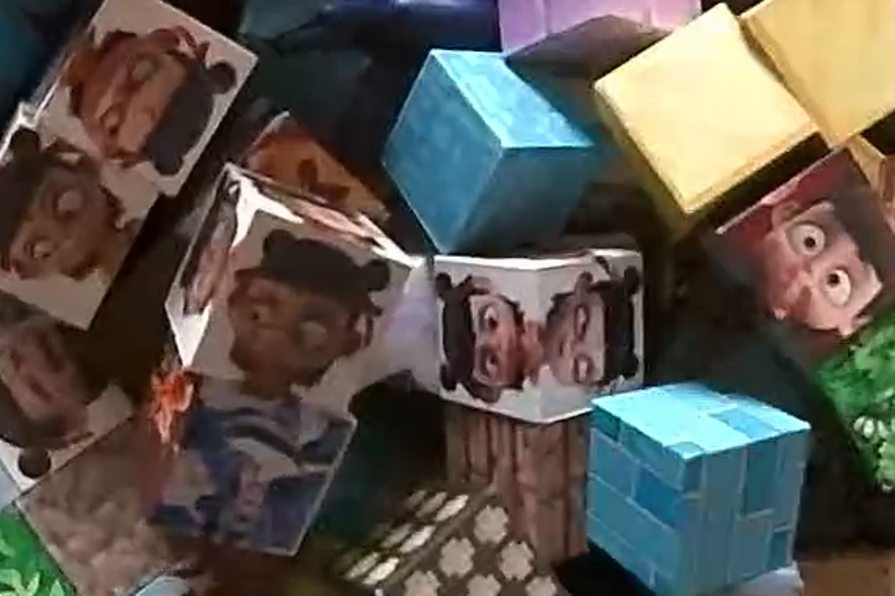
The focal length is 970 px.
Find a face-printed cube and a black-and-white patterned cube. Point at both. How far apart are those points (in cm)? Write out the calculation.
Face-printed cube: pixel (291, 290), depth ~ 10.4 cm
Black-and-white patterned cube: pixel (456, 571), depth ~ 11.8 cm
Gap across the image ~ 3.7 cm
Depth gap = 11.8 - 10.4 = 1.4 cm
Straight-line distance = sqrt(gap across the image**2 + depth gap**2) = sqrt(3.7**2 + 1.4**2) = 4.0 cm
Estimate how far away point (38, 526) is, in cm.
12.4
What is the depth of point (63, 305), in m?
0.112
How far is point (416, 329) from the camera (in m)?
0.115
